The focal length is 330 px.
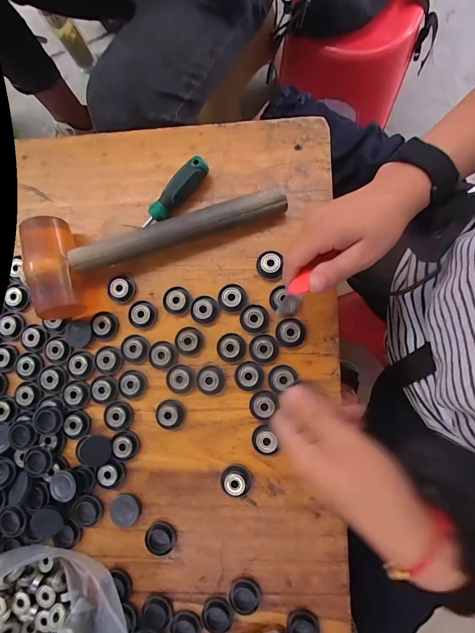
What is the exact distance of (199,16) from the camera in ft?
1.589

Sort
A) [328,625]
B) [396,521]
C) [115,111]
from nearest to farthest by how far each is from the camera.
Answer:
1. [396,521]
2. [328,625]
3. [115,111]

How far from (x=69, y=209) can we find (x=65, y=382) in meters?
0.217

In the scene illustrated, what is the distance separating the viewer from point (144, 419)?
0.373 meters

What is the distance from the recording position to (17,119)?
1107 millimetres

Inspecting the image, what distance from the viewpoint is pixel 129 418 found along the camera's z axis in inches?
14.70

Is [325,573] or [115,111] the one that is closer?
[325,573]

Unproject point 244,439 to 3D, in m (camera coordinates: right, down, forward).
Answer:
(0.008, 0.136, 0.359)

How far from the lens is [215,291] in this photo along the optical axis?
1.243 feet

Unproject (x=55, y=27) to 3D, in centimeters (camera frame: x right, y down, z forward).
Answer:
(-55.3, -88.0, 99.0)

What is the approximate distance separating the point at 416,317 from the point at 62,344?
42.7 centimetres

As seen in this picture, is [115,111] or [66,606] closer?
[66,606]

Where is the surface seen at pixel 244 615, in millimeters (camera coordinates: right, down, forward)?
(7, 313, 340)

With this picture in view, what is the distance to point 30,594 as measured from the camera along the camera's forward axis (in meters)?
0.345

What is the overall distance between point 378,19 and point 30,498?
38.33 inches

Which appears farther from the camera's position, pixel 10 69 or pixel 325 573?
pixel 10 69

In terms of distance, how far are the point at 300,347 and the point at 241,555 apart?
0.231 meters

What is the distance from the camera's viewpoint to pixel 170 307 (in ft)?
1.226

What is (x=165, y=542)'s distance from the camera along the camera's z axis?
1.157 ft

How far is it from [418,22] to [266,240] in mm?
683

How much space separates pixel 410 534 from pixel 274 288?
245mm

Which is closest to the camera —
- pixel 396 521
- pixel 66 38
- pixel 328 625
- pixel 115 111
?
pixel 396 521

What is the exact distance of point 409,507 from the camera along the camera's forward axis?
0.203m
